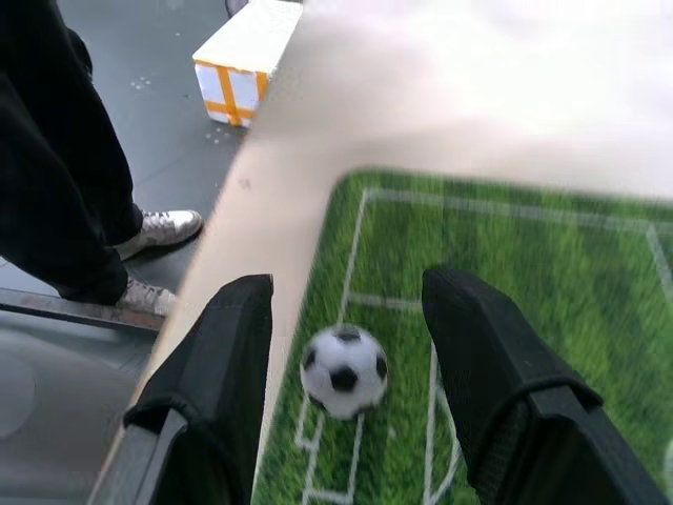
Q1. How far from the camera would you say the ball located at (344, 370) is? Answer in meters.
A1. approximately 0.101 m

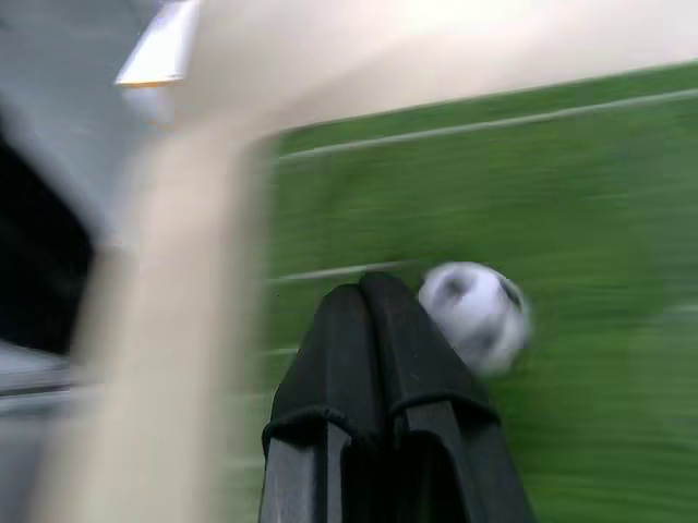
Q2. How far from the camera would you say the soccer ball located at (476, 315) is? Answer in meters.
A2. approximately 0.083 m

